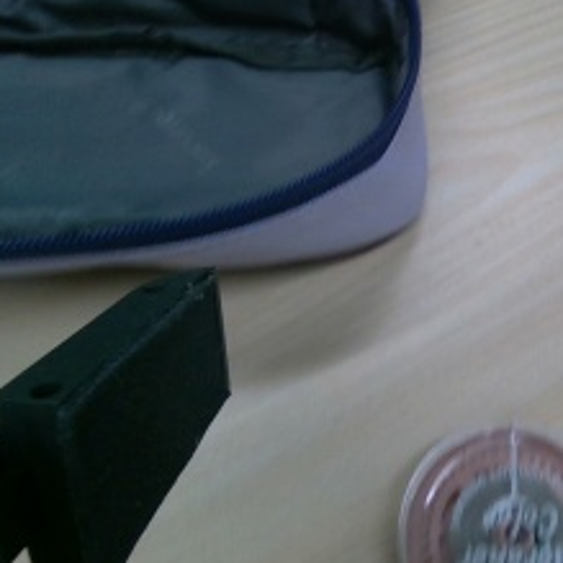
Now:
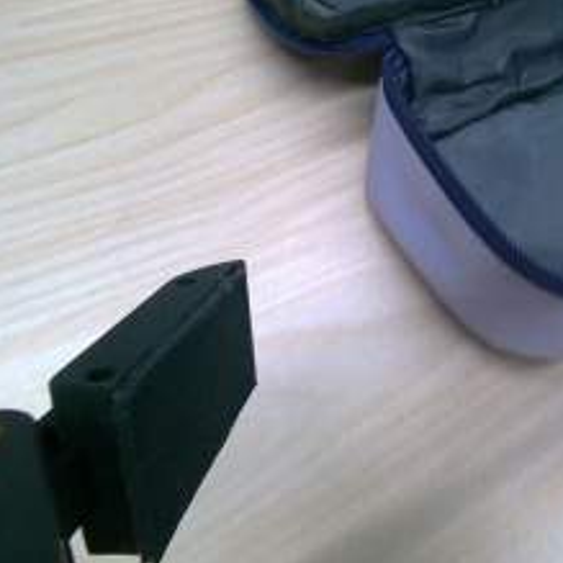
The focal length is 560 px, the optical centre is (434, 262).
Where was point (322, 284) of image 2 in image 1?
hidden
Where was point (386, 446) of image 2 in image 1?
[439, 260]
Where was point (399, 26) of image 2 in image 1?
out of view
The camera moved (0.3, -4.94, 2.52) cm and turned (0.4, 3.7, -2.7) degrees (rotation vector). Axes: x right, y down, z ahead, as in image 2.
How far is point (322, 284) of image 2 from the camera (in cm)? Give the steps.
Same point in image 1: hidden, so can't triangulate
Depth ~ 17.5 cm
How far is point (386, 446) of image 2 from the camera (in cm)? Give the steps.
Same point in image 1: (439, 260)
Lens distortion: small
With the camera's turn undone = (439, 260) rotated by (-0.4, -3.7, 2.7) degrees = (403, 263)
Shift in y = 263 - 446 = -183 px
Pixels from centre = 263 - 262 = 1 px
Depth = (focal length * move down - pixels from centre * move ahead) / shift = (560 * (-4.94) - 1 * 2.52) / (-183) = (-2766.4 - 2.52) / (-183) = -2768.92 / (-183) = 15.1 cm
